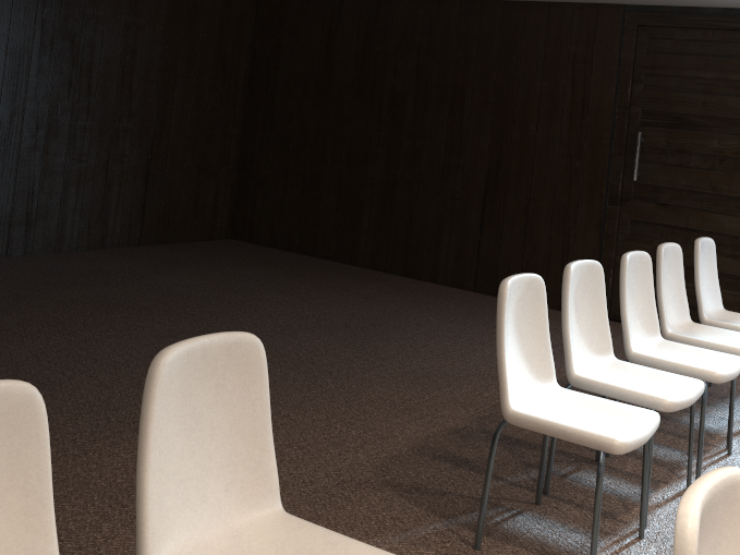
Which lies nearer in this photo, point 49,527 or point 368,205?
point 49,527

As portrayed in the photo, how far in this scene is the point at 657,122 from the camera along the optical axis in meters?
7.11

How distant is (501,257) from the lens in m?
7.95

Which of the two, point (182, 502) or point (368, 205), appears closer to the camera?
point (182, 502)

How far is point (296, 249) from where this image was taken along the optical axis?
9.21 metres

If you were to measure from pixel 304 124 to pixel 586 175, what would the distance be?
2.91 m

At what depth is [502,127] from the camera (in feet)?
25.7

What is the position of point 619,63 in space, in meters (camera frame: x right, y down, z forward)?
(1.94, -1.63, 7.20)

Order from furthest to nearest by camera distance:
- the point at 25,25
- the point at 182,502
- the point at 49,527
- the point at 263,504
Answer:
the point at 25,25
the point at 263,504
the point at 182,502
the point at 49,527

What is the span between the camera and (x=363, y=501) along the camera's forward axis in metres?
3.81

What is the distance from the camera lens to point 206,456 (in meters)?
2.35

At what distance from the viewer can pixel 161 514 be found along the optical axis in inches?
86.6

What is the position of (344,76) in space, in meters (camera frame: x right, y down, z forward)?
(-0.24, -1.83, 8.73)

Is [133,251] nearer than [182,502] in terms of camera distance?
No

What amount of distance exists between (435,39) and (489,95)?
75cm

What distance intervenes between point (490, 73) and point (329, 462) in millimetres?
4557

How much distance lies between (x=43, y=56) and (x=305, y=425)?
4.46 m

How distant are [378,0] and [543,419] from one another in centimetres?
590

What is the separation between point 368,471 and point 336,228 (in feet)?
16.4

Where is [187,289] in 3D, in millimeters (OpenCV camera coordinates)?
(-1308, 67, 7187)

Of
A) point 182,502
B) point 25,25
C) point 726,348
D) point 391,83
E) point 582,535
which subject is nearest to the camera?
point 182,502

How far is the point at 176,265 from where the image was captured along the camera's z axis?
317 inches

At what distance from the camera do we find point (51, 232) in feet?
26.3
